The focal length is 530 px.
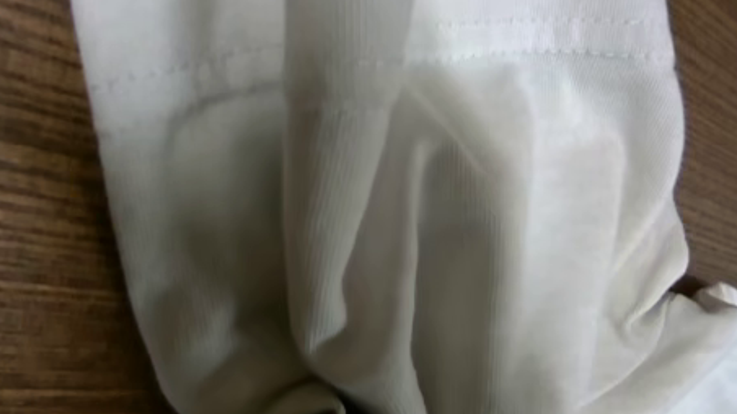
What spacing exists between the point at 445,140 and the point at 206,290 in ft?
0.16

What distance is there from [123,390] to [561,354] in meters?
0.09

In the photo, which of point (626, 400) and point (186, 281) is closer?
point (186, 281)

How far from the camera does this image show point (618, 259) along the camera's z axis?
5.09 inches

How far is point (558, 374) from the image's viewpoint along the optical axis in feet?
0.38

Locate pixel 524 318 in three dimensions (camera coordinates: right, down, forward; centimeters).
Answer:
(3.2, 2.3, 11.2)

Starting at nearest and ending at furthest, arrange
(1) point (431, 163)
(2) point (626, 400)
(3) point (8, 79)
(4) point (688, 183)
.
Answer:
(3) point (8, 79)
(1) point (431, 163)
(2) point (626, 400)
(4) point (688, 183)

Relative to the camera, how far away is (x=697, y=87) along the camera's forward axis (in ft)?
0.49

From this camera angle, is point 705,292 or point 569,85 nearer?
point 569,85

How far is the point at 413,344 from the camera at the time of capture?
10.3cm

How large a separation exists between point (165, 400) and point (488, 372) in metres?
0.06

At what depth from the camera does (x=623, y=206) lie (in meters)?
0.13

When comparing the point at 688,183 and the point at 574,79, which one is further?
the point at 688,183

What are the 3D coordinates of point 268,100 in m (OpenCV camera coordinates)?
(-0.016, -0.016, 0.082)

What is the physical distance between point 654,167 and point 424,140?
63mm

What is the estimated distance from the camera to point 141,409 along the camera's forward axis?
8.2cm

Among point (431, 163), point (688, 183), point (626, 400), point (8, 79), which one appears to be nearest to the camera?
point (8, 79)

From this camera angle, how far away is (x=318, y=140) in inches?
3.27

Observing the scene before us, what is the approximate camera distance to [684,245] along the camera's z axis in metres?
0.14

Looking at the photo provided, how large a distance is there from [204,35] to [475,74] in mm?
50

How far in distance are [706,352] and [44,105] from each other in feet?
0.55

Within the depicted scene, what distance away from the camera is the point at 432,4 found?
9.5 centimetres

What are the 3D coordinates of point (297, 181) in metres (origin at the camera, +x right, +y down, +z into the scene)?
(-0.011, -0.004, 0.084)
